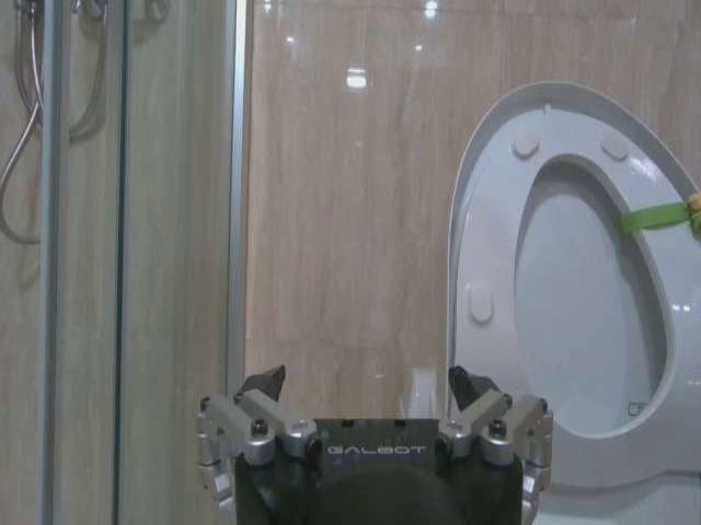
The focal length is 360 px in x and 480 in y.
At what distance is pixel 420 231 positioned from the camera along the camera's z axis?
827 mm

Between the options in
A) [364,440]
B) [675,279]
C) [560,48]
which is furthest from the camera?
[560,48]

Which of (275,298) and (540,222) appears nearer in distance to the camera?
(540,222)

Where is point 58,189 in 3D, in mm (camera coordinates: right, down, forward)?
(-317, -60, 379)

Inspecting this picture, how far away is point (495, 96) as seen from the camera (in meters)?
0.811

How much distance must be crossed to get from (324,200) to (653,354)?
639mm

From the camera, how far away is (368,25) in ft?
2.723

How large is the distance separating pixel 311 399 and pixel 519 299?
1.610 feet

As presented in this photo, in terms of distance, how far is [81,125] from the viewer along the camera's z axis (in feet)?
2.694

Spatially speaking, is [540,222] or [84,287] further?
[84,287]

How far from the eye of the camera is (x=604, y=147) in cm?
52.7

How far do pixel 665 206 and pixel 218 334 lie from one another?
0.809 meters

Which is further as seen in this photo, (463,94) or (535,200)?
(463,94)

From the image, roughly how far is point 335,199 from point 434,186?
23.2cm

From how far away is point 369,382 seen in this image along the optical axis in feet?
2.673

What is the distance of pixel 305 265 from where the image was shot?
2.750 ft

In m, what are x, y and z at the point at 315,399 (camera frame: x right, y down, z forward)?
(-0.086, 0.236, 0.819)

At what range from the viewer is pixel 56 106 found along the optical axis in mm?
368

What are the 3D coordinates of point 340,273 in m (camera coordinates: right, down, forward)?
(-0.030, 0.017, 0.832)

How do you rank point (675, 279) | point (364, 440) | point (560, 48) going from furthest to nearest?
point (560, 48) → point (675, 279) → point (364, 440)

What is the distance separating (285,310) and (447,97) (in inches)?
20.94

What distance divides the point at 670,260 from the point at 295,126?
28.37 inches

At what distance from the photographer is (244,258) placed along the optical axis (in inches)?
32.87
